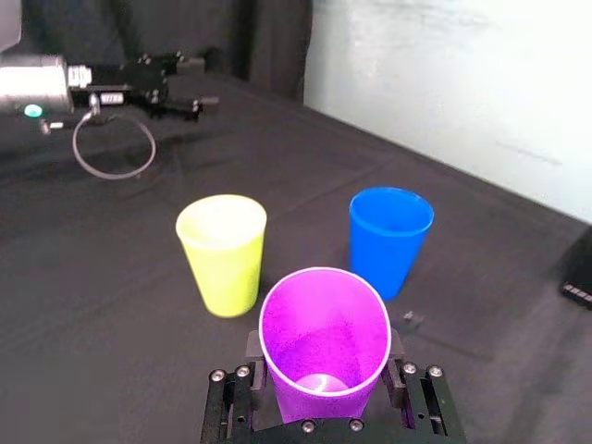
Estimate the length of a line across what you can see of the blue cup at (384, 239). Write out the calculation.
Physical size ≈ 5.7 cm
Edges: (351, 223), (417, 255)
Apparent size = sqrt((417 - 351)^2 + (255 - 223)^2) = 73 px
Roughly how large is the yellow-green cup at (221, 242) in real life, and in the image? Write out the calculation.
Physical size ≈ 9.7 cm
Edges: (221, 195), (221, 316)
Apparent size = 316 - 195 = 121 px
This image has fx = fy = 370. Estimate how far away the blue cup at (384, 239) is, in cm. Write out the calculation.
Depth = focal length * physical size / apparent size = 370 * 5.7 / 73 = 28.9 cm
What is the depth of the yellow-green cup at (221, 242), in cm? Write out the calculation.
Depth = focal length * physical size / apparent size = 370 * 9.7 / 121 = 29.7 cm
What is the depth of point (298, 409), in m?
0.156
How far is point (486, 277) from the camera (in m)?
0.344
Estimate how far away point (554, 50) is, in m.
0.587
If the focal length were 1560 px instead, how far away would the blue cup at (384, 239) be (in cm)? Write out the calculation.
Depth = focal length * physical size / apparent size = 1560 * 5.7 / 73 = 121.8 cm
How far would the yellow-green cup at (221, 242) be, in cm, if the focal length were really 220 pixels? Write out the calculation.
Depth = focal length * physical size / apparent size = 220 * 9.7 / 121 = 17.6 cm
